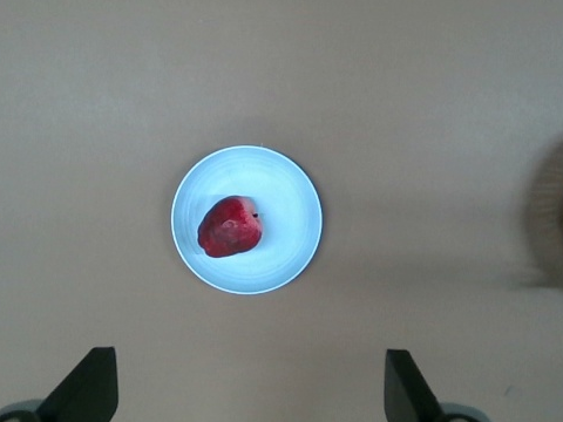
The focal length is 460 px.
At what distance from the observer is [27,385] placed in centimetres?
65.5

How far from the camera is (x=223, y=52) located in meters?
0.594

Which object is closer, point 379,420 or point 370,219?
point 370,219

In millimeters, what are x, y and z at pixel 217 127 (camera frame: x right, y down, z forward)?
(-86, -112, 608)

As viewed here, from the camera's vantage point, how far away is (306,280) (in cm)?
63.8

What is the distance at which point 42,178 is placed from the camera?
614mm

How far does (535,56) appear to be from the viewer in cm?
60.0

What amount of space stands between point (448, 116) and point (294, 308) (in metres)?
0.337

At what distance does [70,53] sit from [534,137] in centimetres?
63.1

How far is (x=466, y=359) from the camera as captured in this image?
2.153ft

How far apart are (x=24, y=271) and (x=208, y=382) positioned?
0.304m

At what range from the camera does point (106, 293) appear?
0.637m

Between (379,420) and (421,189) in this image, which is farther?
(379,420)

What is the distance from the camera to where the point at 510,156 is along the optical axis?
617mm

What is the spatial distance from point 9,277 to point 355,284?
0.485 meters

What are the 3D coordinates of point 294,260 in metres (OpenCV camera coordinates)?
(0.018, 0.067, 0.615)

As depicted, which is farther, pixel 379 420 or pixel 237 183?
pixel 379 420

